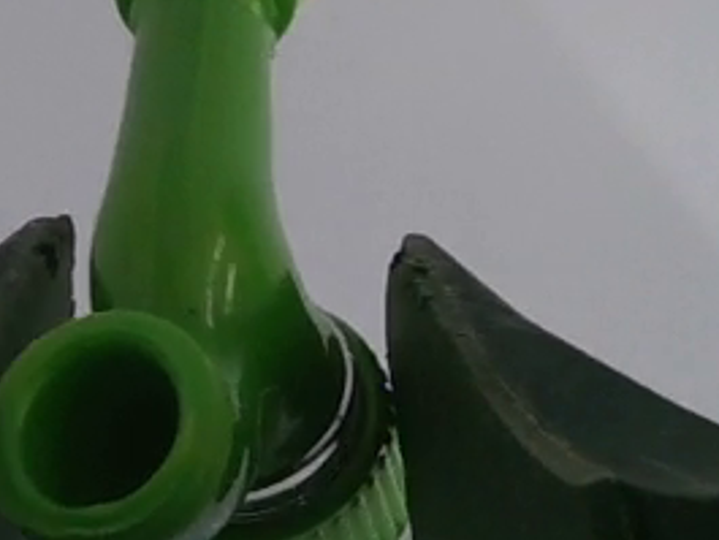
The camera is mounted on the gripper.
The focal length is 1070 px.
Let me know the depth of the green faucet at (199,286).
118 mm
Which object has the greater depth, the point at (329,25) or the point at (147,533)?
the point at (329,25)
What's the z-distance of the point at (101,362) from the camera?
100 mm
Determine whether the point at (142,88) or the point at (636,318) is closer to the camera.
the point at (142,88)
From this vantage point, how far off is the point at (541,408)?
87 mm
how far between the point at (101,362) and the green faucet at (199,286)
20 mm
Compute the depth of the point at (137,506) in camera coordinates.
94 mm
